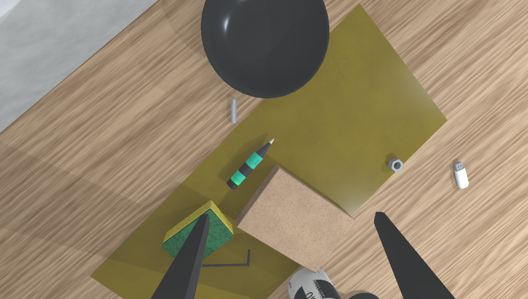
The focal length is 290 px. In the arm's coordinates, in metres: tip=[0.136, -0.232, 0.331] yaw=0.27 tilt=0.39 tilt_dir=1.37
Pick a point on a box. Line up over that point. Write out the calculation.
Box: at (294, 219)
Where the gripper would land: (243, 137)
Error right in the image ≈ 0.072 m
Error up in the image ≈ -0.128 m
Image right, in the arm's axes = (cos(yaw), sin(yaw)) = (cos(0.27), sin(0.27)) = (0.964, 0.267)
Image up, in the arm's axes = (-sin(yaw), cos(yaw)) = (-0.267, 0.964)
Move = error right × image right + error up × image up = 0.072 × (0.964, 0.267) + (-0.128) × (-0.267, 0.964) = (0.104, -0.104) m
Target = tip + move = (0.136, -0.232) + (0.104, -0.104) = (0.240, -0.336) m
Distance to move = √(0.104² + (-0.104)²) = 0.147 m
Lined up before the move (within 0.02 m)? 0.147 ≥ 0.02, so no
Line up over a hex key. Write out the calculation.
Hex key: at (230, 265)
Where the gripper would land: (243, 137)
Error right in the image ≈ -0.029 m
Error up in the image ≈ -0.210 m
Image right, in the arm's axes = (cos(yaw), sin(yaw)) = (cos(0.27), sin(0.27)) = (0.964, 0.267)
Image up, in the arm's axes = (-sin(yaw), cos(yaw)) = (-0.267, 0.964)
Move = error right × image right + error up × image up = -0.029 × (0.964, 0.267) + (-0.210) × (-0.267, 0.964) = (0.028, -0.210) m
Target = tip + move = (0.136, -0.232) + (0.028, -0.210) = (0.164, -0.442) m
Distance to move = √(0.028² + (-0.210)²) = 0.212 m
Lined up before the move (within 0.02 m)? 0.212 ≥ 0.02, so no
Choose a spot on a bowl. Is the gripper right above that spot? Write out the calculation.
Bowl: at (265, 43)
Where the gripper would land: (243, 137)
Error right in the image ≈ 0.035 m
Error up in the image ≈ 0.135 m
Image right, in the arm's axes = (cos(yaw), sin(yaw)) = (cos(0.27), sin(0.27)) = (0.964, 0.267)
Image up, in the arm's axes = (-sin(yaw), cos(yaw)) = (-0.267, 0.964)
Move = error right × image right + error up × image up = 0.035 × (0.964, 0.267) + 0.135 × (-0.267, 0.964) = (-0.002, 0.139) m
Target = tip + move = (0.136, -0.232) + (-0.002, 0.139) = (0.134, -0.093) m
Distance to move = √((-0.002)² + 0.139²) = 0.139 m
Lined up (within 0.02 m)? 0.139 ≥ 0.02, so no
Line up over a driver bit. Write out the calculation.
Driver bit: at (233, 111)
Where the gripper would land: (243, 137)
Error right in the image ≈ -0.014 m
Error up in the image ≈ 0.041 m
Image right, in the arm's axes = (cos(yaw), sin(yaw)) = (cos(0.27), sin(0.27)) = (0.964, 0.267)
Image up, in the arm's axes = (-sin(yaw), cos(yaw)) = (-0.267, 0.964)
Move = error right × image right + error up × image up = -0.014 × (0.964, 0.267) + 0.041 × (-0.267, 0.964) = (-0.024, 0.036) m
Target = tip + move = (0.136, -0.232) + (-0.024, 0.036) = (0.112, -0.196) m
Distance to move = √((-0.024)² + 0.036²) = 0.043 m
Lined up before the move (within 0.02 m)? 0.043 ≥ 0.02, so no
